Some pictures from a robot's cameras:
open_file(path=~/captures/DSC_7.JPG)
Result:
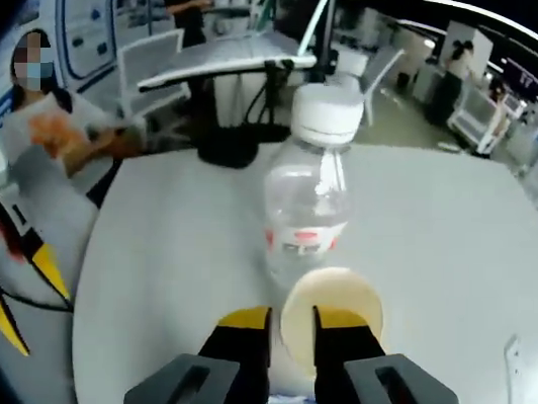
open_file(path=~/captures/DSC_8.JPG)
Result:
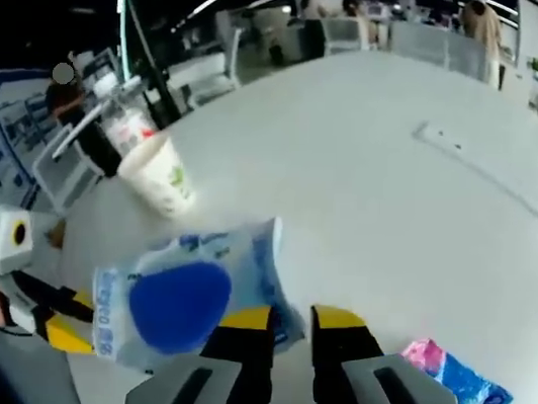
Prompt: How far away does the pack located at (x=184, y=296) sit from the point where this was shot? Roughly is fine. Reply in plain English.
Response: Estimated at 150 millimeters.

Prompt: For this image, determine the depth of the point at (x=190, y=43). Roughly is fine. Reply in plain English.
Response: The point at (x=190, y=43) sits about 3074 millimeters away.

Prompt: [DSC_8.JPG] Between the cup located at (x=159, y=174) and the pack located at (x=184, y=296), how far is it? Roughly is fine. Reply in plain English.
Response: Estimated: 110 millimeters.

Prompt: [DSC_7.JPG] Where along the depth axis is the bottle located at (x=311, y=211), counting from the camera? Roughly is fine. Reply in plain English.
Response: Somewhere near 114 millimeters.

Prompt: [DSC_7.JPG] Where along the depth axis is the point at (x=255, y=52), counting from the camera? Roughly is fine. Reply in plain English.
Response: 262 millimeters or so.

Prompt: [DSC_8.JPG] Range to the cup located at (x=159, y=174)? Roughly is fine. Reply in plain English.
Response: 181 millimeters.

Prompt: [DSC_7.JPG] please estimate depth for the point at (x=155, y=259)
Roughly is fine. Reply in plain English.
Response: About 215 millimeters from the camera.

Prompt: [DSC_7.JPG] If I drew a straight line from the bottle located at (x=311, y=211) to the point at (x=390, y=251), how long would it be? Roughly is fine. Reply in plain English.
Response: About 173 millimeters.

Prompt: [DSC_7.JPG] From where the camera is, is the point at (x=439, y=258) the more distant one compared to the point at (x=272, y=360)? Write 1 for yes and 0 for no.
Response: 1

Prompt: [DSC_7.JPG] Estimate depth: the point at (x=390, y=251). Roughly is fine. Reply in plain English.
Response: 225 millimeters or so.

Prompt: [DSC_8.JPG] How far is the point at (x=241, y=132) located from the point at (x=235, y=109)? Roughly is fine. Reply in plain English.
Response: About 113 millimeters.

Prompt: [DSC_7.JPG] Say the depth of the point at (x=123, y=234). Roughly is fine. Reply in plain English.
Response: That's 234 millimeters.

